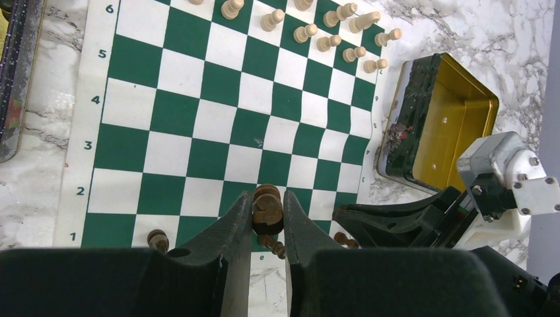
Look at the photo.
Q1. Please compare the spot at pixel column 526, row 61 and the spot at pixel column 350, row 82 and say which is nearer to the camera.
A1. the spot at pixel column 350, row 82

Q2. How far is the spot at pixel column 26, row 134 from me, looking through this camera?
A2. 20.7 cm

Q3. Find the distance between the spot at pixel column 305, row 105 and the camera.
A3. 32.4 cm

